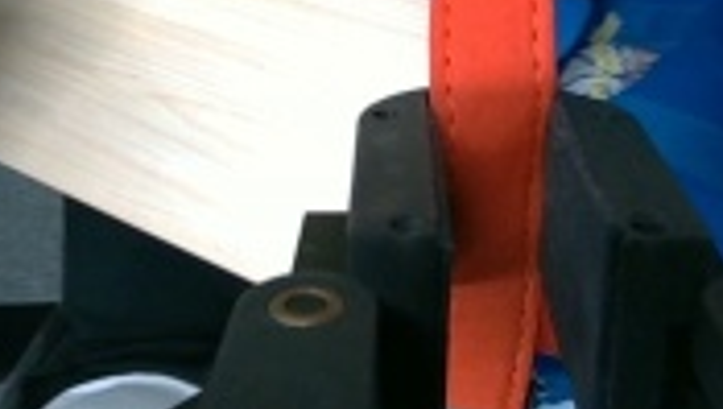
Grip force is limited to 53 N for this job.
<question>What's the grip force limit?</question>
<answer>The grip force limit is 53 N.</answer>
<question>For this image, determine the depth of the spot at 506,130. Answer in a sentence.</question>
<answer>It's about 11.4 centimeters away.</answer>
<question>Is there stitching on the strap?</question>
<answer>Yes, a line of stitching runs along its edges.</answer>
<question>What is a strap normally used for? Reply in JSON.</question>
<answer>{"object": "strap", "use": "carrying, holding or fastening things"}</answer>
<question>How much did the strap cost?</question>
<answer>Can't tell from the photo.</answer>
